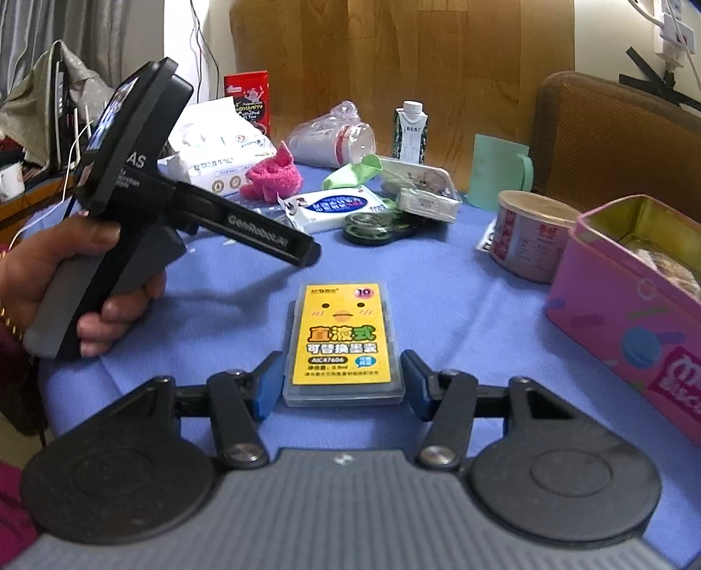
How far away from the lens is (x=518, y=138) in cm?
43.1

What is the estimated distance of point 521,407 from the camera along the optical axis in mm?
70

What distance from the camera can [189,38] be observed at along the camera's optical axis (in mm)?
655

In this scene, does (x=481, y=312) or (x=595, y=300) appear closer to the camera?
(x=595, y=300)

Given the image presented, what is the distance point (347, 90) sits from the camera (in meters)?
0.572

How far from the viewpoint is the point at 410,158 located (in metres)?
0.457

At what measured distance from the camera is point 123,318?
159mm

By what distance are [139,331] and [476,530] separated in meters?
0.203

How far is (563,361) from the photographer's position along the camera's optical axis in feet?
0.505

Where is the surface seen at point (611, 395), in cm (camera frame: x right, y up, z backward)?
(15.2, -6.6, -12.8)

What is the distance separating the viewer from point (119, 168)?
0.107 metres

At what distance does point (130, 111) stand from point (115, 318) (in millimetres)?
114

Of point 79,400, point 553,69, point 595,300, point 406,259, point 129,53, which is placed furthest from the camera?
point 129,53

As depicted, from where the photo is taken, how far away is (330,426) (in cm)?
12.2

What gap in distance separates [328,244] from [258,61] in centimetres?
64.4

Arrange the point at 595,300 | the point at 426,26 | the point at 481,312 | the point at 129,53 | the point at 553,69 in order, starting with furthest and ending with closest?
the point at 129,53 → the point at 426,26 → the point at 553,69 → the point at 481,312 → the point at 595,300

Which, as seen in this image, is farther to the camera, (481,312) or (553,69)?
(553,69)

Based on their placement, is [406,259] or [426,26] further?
[426,26]

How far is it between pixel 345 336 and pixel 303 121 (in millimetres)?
653

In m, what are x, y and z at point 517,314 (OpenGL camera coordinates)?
(0.116, -0.023, -0.193)

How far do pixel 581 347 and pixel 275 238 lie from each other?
19.8 cm

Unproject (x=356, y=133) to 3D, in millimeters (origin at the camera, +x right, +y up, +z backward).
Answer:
(23, 244, -505)

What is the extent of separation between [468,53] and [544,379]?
50.6 cm
